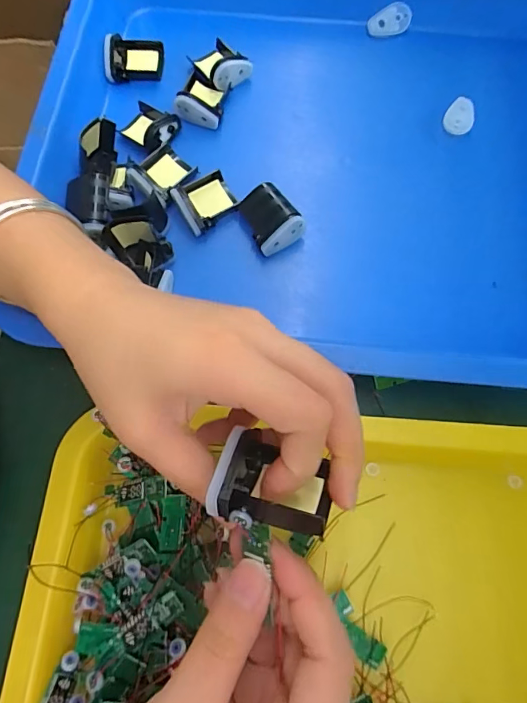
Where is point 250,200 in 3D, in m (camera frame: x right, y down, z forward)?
(-0.009, -0.106, 0.301)

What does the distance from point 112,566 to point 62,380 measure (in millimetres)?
121

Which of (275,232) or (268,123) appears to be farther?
(268,123)

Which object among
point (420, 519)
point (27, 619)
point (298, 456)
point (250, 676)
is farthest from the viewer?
point (420, 519)

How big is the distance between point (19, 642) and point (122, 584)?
0.168 ft

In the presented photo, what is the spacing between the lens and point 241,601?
0.515 ft

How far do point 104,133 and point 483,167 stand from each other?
281mm

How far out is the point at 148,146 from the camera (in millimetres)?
316

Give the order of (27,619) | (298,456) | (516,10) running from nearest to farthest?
(298,456) < (27,619) < (516,10)

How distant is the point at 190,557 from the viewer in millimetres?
249

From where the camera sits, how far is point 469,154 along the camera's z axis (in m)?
0.326

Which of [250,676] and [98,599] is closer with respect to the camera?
[250,676]

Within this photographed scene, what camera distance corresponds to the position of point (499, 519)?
0.270 m

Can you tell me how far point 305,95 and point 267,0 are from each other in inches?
3.62

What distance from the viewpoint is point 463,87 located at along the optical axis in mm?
330

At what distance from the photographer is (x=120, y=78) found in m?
0.338

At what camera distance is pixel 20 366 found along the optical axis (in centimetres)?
29.1

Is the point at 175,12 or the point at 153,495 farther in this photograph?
the point at 175,12

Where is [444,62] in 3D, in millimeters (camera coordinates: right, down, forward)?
(150, -240, 340)

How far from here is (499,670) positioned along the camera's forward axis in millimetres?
248

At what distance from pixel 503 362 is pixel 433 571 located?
128 millimetres

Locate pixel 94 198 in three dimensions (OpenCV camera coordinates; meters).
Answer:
(-0.113, -0.103, 0.291)

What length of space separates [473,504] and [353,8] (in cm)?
39.1
